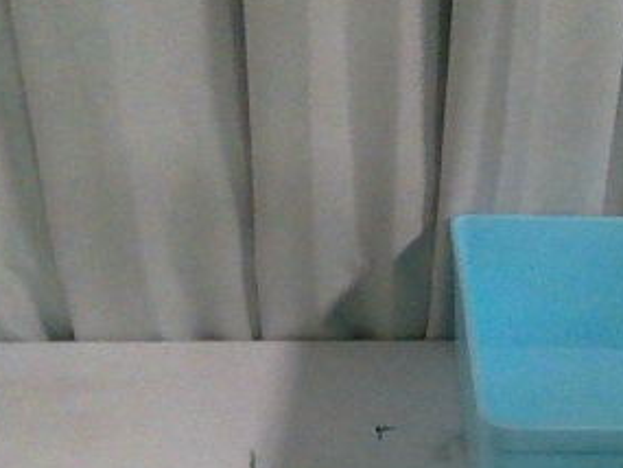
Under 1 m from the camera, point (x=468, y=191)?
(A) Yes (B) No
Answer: A
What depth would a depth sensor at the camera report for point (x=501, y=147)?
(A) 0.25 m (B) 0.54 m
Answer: B
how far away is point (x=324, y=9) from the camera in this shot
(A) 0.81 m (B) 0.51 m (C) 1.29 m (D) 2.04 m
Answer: B
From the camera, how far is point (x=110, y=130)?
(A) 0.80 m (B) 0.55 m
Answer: B
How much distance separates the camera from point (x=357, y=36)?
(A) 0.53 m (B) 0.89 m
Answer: A
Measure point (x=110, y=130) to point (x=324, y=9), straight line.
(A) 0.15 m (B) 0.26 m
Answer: A
